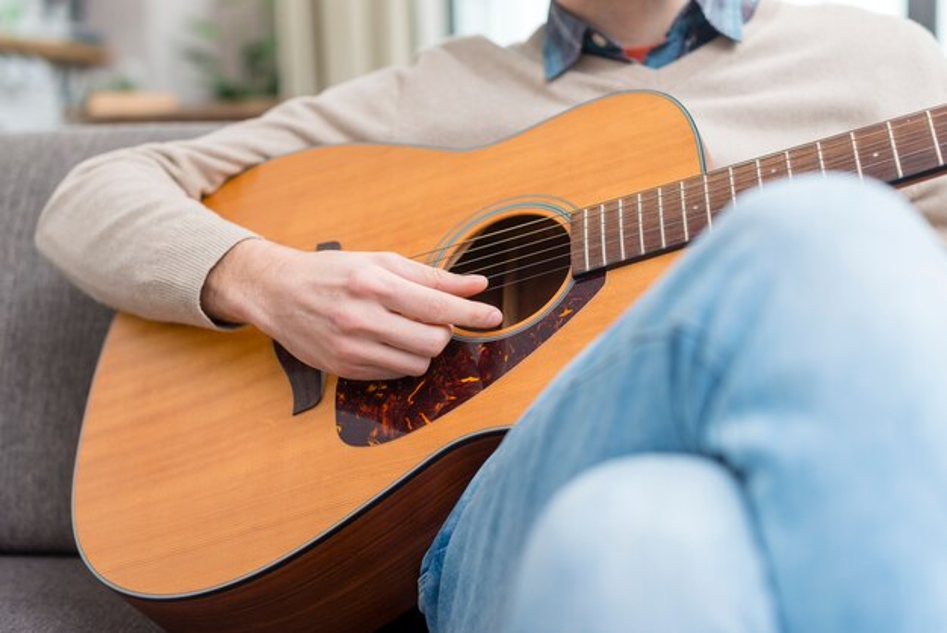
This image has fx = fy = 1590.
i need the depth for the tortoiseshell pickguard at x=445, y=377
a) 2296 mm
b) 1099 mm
b
